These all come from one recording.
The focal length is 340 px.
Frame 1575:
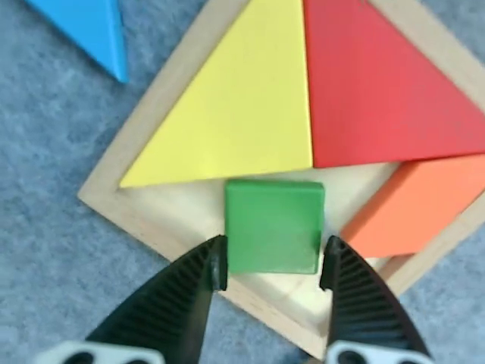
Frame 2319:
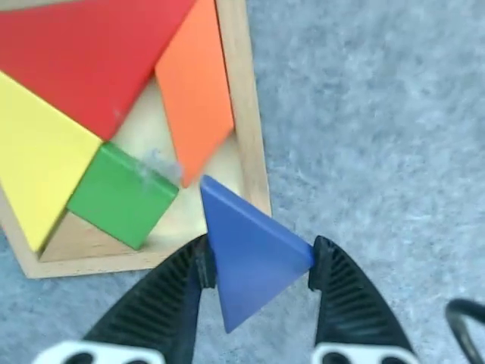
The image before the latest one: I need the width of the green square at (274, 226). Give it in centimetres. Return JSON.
{"answer_cm": 3.6}
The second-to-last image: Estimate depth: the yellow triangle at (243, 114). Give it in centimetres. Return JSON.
{"answer_cm": 11.2}
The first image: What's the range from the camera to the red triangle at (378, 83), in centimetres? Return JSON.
{"answer_cm": 10.9}
